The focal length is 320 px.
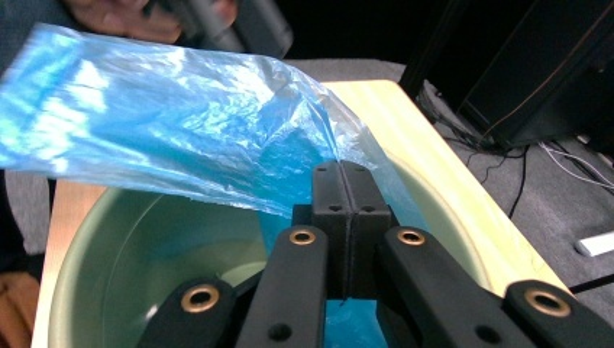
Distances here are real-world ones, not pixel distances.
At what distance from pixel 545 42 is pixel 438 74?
0.505 metres

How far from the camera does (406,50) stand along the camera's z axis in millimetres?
1680

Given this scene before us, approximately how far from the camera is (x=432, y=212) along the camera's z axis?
208 millimetres

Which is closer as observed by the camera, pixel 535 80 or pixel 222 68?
pixel 222 68

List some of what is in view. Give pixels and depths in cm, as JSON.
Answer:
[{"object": "bucket", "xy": [146, 239], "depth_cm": 19.9}]

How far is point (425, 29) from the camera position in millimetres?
1394

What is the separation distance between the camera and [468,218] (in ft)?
1.538

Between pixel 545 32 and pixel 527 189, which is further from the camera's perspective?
pixel 527 189

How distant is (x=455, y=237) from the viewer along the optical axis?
19.3cm

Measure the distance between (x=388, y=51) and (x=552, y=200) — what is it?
1070mm

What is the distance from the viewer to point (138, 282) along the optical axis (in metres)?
0.194

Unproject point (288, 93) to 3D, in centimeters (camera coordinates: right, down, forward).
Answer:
(-0.8, -3.4, 13.6)

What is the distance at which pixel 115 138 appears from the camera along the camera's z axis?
0.410ft

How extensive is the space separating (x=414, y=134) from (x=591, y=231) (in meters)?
1.361

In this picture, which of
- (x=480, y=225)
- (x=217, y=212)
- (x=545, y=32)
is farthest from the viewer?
(x=545, y=32)

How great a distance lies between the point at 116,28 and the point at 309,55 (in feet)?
4.646

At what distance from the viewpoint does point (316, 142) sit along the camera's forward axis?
0.126 m

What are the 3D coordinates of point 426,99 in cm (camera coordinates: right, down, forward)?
(65.0, -40.1, 169.9)
